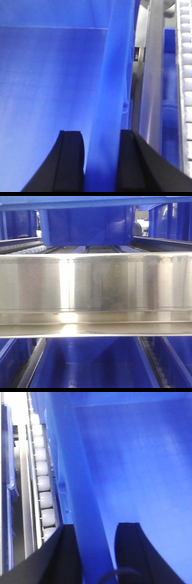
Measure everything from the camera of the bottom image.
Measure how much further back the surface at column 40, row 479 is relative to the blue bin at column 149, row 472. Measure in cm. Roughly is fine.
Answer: 9
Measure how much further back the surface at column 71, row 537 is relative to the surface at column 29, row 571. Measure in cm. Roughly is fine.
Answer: 3
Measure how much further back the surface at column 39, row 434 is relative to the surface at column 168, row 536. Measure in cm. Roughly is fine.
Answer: 16
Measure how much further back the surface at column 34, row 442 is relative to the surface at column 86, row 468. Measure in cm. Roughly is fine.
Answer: 31
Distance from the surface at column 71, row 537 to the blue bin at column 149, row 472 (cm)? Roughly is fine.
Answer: 24
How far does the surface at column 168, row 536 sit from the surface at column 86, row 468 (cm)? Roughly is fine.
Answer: 20
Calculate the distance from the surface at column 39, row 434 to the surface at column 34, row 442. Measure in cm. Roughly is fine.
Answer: 2
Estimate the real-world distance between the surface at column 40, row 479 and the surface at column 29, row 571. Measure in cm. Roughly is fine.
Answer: 34
